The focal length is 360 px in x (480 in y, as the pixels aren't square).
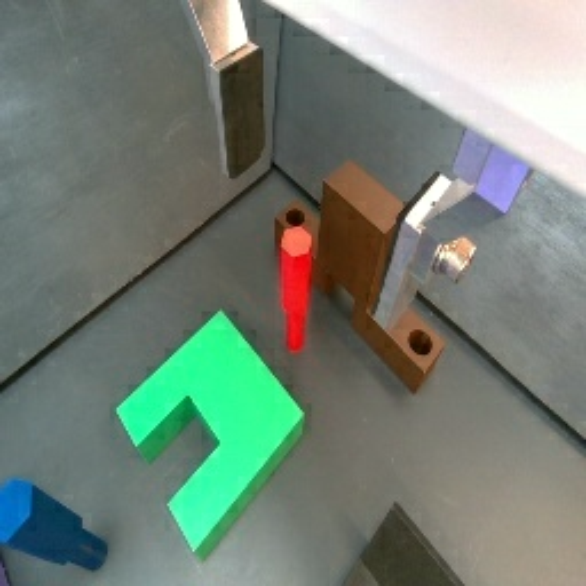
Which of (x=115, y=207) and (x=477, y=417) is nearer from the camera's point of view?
(x=477, y=417)

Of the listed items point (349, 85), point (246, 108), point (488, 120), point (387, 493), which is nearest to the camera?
point (488, 120)

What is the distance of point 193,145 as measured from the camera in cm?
37.8

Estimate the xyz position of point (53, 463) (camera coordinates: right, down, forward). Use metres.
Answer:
(-0.181, 0.098, 0.276)

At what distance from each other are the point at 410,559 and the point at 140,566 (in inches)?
7.10

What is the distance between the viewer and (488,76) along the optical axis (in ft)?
0.201

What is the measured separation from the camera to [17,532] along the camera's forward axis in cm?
16.5

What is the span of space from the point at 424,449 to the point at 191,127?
32.1 cm

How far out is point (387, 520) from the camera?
229mm

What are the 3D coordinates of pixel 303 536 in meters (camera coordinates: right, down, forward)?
(0.012, 0.129, 0.254)

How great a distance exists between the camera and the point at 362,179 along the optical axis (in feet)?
0.910

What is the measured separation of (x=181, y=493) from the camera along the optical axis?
0.782 feet

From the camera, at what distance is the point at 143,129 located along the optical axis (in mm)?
349

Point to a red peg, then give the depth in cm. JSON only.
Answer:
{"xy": [296, 287], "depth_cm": 26.3}

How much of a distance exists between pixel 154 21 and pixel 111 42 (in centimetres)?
4.7

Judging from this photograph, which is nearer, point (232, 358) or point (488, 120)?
point (488, 120)

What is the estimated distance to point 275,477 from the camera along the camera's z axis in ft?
0.895

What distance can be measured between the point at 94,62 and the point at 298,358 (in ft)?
0.895
